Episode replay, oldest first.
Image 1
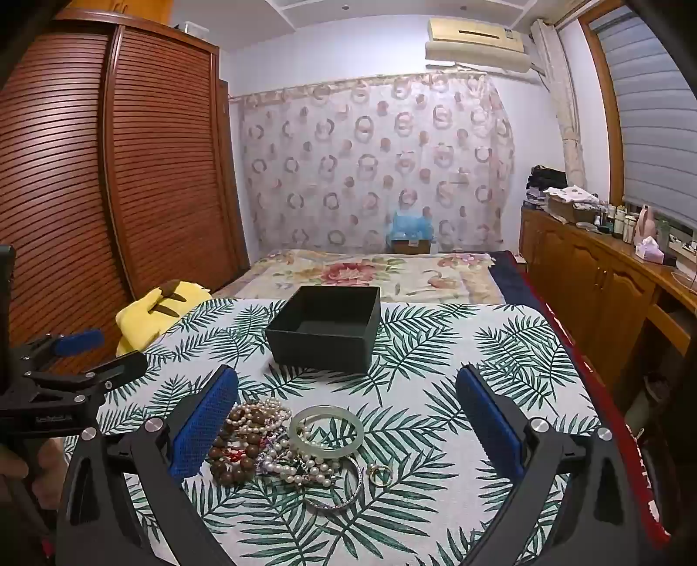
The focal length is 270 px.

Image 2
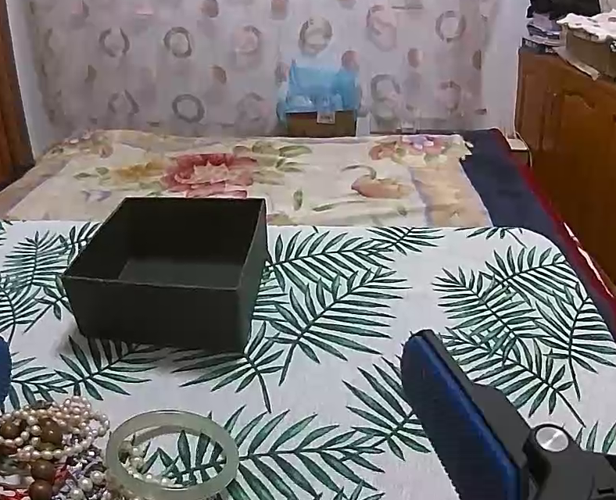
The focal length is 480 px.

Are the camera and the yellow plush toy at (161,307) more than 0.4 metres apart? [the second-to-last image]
Yes

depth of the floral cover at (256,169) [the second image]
1.33 metres

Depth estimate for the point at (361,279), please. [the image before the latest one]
1.29 metres

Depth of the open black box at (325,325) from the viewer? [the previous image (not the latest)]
0.42 metres

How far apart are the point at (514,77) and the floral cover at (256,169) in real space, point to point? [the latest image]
1.53 metres

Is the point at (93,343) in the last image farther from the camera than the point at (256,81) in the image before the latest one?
No

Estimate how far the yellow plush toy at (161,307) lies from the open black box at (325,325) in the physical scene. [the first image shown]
0.59 metres

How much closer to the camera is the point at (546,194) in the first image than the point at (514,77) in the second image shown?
0.69 metres

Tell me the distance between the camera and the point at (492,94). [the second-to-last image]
1.47 metres

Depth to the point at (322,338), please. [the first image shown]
0.30 metres

